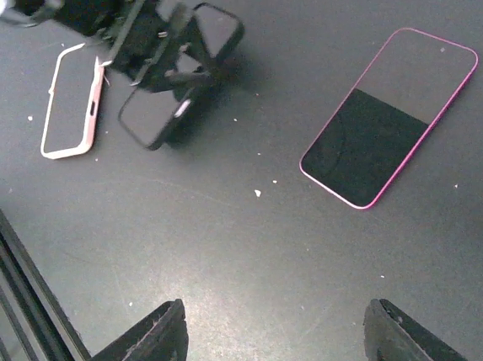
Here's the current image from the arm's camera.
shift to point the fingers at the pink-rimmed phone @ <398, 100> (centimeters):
right 9.7; up 3.2
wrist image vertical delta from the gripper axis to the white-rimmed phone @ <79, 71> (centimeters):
up 4.1
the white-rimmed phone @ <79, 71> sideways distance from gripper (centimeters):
left 24.4
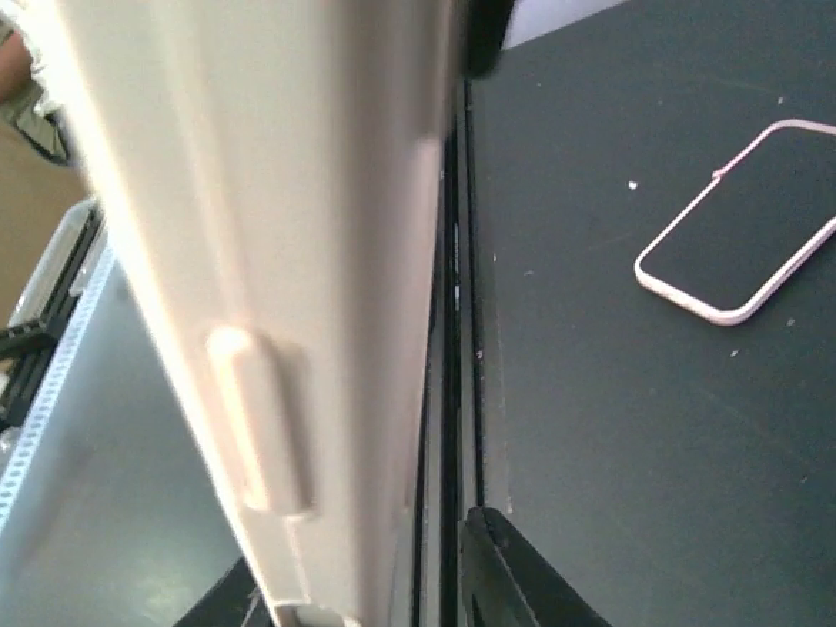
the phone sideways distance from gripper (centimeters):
right 22.9
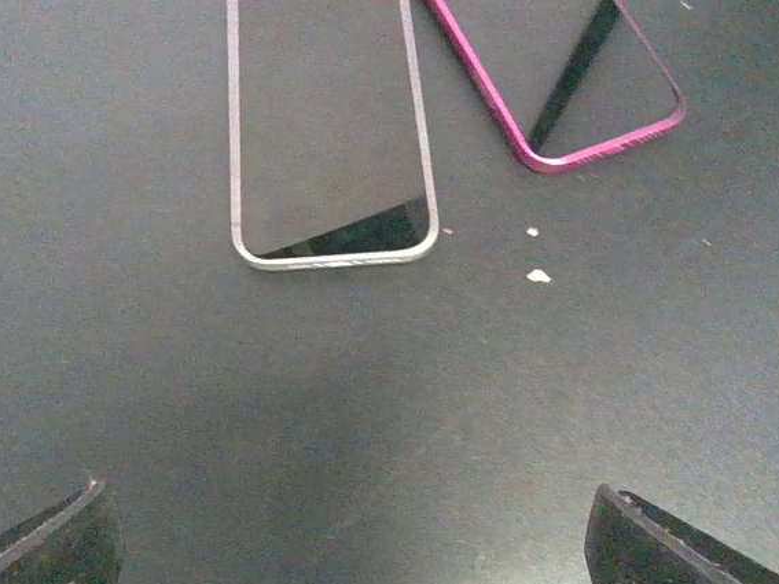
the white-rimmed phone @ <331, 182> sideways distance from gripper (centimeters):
left 1.0
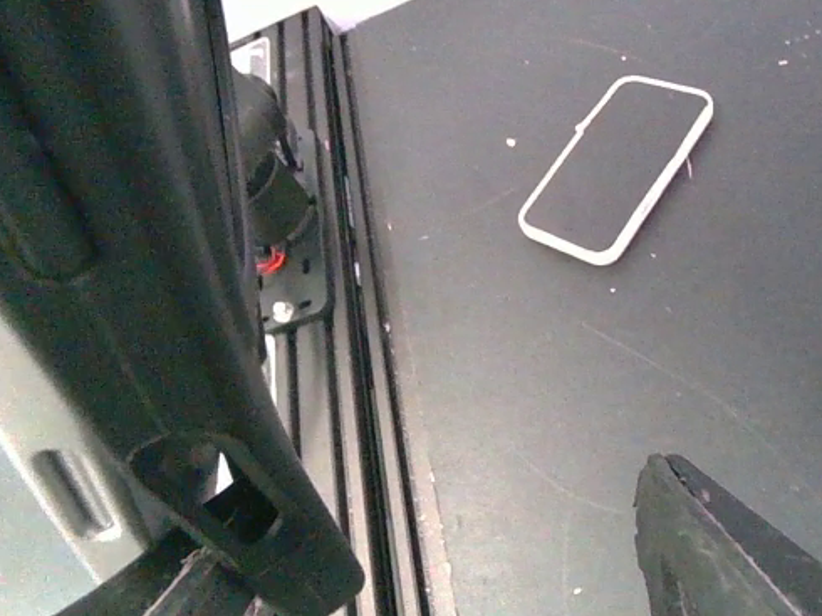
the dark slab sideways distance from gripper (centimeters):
right 17.9
